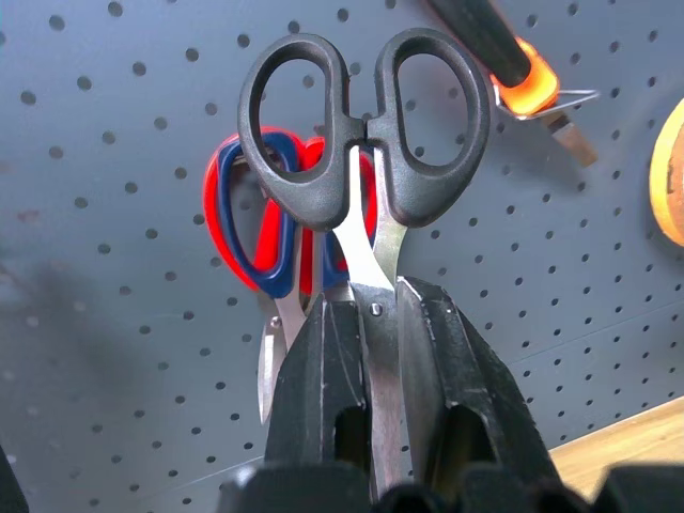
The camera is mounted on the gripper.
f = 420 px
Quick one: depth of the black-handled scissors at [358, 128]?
Approximately 4.1 inches.
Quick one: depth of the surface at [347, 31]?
Approximately 7.9 inches.
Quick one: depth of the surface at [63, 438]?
Approximately 9.5 inches.
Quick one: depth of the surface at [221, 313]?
Approximately 9.1 inches.
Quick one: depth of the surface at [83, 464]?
Approximately 9.8 inches.
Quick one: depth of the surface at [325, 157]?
Approximately 4.0 inches.
